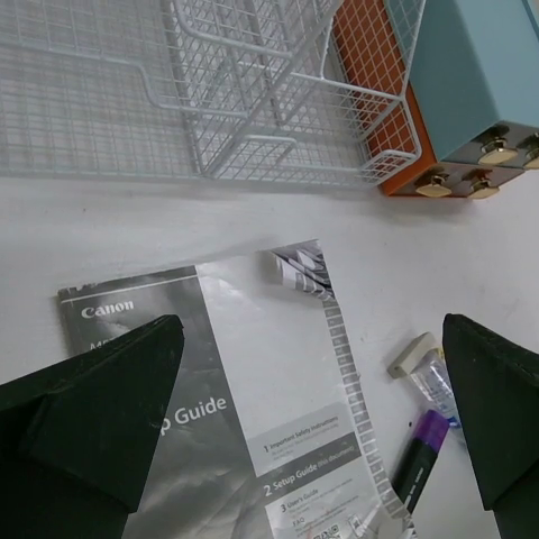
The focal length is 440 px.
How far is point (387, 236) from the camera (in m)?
0.452
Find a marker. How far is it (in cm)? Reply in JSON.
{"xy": [421, 454], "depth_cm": 37.1}
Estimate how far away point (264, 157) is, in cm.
35.9
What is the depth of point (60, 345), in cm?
26.3
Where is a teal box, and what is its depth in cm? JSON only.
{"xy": [486, 78], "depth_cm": 35.9}
